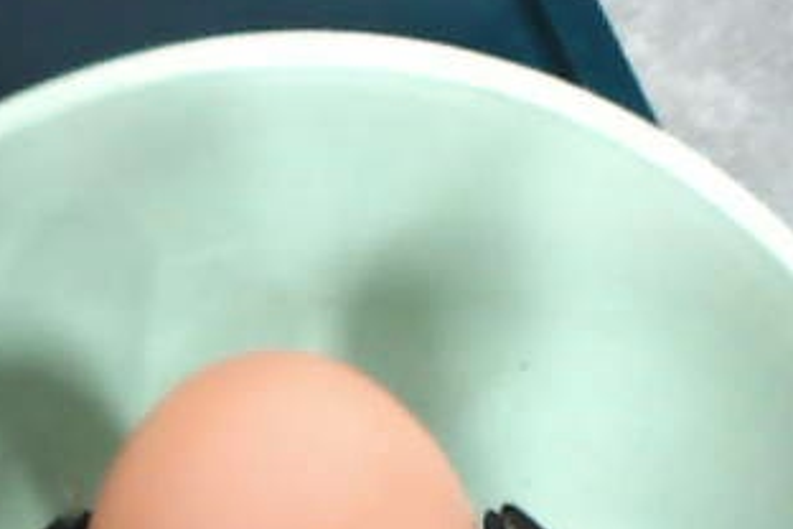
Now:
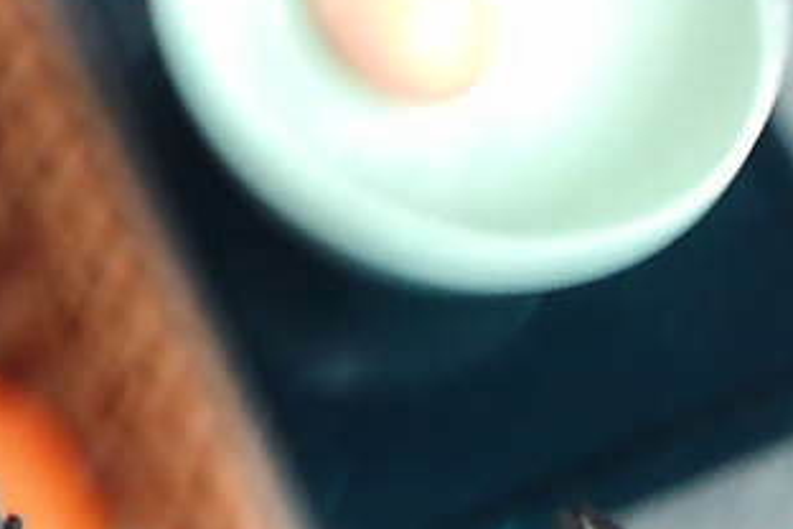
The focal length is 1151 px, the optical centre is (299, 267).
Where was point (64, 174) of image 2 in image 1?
out of view
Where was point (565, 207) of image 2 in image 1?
out of view
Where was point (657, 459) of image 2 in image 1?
out of view
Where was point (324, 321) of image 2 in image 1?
out of view
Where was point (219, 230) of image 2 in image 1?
out of view
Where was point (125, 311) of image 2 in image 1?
out of view
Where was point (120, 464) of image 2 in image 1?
out of view
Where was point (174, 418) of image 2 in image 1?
out of view
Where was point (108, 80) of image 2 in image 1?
out of view
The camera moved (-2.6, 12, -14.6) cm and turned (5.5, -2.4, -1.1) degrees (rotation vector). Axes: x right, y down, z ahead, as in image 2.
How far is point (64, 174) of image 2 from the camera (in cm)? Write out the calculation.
In image 1: out of view, so can't triangulate
Depth by eye ≈ 21.6 cm
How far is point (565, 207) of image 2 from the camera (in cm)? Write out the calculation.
In image 1: out of view, so can't triangulate
Depth by eye ≈ 25.8 cm
